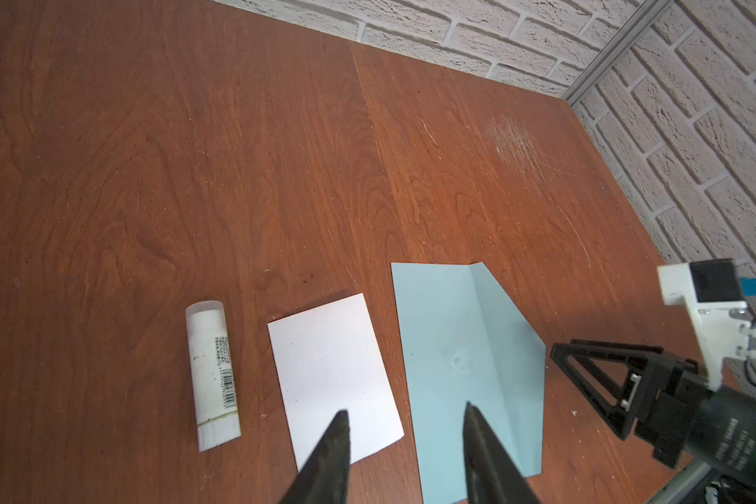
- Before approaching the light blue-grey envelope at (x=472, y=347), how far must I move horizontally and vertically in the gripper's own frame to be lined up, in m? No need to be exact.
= right: 0.08, then down: 0.15
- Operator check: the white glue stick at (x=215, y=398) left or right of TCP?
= left
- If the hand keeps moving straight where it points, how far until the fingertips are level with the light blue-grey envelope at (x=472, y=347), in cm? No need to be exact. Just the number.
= 19
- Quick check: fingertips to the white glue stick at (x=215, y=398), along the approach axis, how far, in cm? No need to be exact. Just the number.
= 8
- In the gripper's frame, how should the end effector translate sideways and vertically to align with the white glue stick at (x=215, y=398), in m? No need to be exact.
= left: 0.13, then down: 0.09
